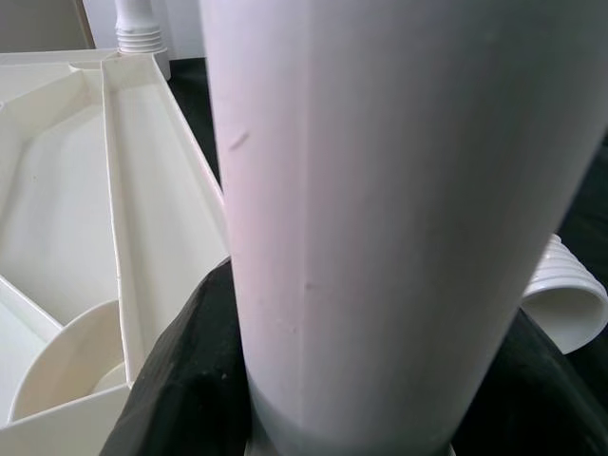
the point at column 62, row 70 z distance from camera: 0.389 metres.
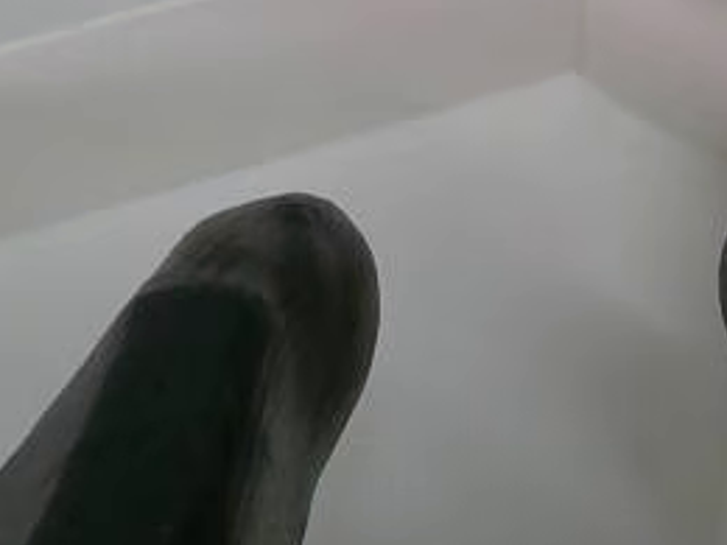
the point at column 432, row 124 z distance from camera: 0.175 metres.
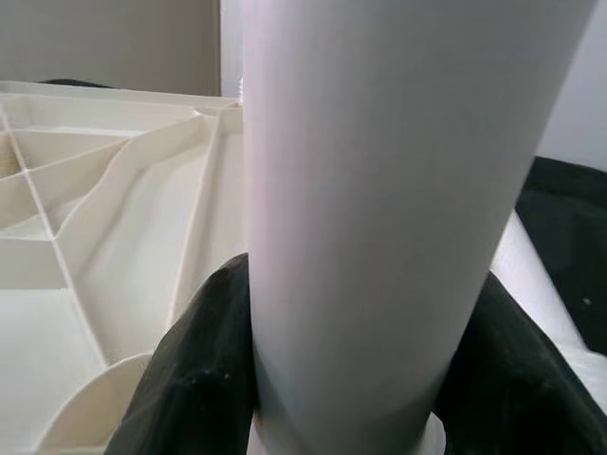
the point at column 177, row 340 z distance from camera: 0.060 metres.
